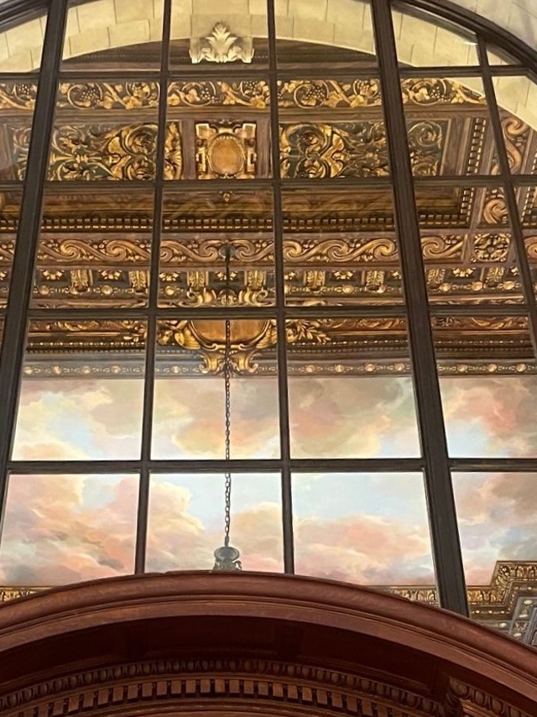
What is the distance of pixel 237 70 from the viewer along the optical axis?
9723 mm

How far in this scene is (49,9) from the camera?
10099mm

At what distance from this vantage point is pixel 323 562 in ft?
21.6

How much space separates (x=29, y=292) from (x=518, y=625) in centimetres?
336

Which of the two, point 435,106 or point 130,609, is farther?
point 435,106

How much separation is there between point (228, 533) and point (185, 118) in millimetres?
3468

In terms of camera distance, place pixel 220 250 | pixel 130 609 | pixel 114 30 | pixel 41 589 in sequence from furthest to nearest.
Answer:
1. pixel 114 30
2. pixel 220 250
3. pixel 41 589
4. pixel 130 609

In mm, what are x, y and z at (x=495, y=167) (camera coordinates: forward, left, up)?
(8806, -1375, 1145)

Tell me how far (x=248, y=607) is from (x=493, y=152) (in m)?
4.53

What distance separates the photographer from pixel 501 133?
29.8 ft

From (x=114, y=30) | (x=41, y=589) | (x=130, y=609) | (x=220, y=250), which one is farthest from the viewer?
(x=114, y=30)

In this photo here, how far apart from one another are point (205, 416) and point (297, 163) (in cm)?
225

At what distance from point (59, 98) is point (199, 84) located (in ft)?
3.06

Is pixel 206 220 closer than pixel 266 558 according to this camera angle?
No

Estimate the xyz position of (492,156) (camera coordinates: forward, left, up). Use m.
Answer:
(8.89, -1.37, 1.22)

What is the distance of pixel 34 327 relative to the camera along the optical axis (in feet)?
25.6

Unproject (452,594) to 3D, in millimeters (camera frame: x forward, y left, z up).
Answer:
(6459, -855, -1094)

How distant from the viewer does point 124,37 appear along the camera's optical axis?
10238 mm

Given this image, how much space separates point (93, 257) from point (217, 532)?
2247mm

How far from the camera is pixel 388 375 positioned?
7.56m

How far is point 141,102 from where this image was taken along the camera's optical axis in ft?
30.7

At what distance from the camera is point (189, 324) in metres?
7.80

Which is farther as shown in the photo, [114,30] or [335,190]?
[114,30]
